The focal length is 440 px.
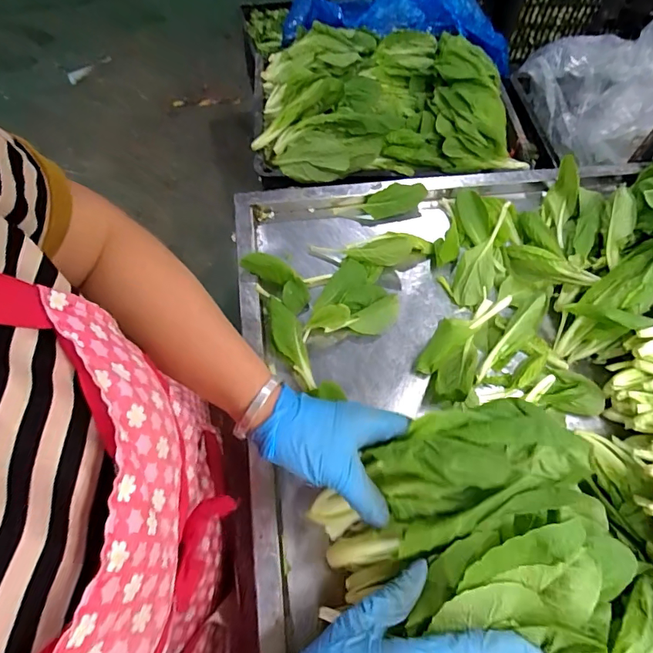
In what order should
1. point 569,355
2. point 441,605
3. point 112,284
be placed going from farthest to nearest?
1. point 569,355
2. point 112,284
3. point 441,605

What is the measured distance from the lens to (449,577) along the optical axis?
11.56 inches

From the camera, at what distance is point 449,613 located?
0.922ft

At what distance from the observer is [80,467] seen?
0.205 meters

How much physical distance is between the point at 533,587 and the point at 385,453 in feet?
0.406

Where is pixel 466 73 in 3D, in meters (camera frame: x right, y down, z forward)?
(0.241, -0.434, 0.715)

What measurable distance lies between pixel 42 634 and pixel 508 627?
250 millimetres

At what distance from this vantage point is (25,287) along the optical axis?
0.206m

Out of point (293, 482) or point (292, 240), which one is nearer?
point (293, 482)

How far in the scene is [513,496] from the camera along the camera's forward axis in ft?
0.934

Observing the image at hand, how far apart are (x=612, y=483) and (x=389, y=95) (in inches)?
26.74

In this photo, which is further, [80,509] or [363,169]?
[363,169]

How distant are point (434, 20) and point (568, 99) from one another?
1.189 feet

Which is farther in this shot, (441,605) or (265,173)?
(265,173)

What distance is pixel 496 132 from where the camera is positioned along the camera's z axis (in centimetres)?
70.7

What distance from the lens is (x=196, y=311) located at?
0.343 meters

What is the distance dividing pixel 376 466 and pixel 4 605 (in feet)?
0.728

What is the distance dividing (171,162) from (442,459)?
1890 mm

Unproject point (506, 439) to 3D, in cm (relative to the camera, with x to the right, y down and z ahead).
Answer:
(13.0, 8.1, 31.2)

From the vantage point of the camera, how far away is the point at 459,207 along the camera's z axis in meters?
0.565

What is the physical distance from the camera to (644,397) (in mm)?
404

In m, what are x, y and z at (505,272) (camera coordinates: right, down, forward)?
(0.211, -0.064, 0.501)

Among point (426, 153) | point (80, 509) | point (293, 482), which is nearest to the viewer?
point (80, 509)
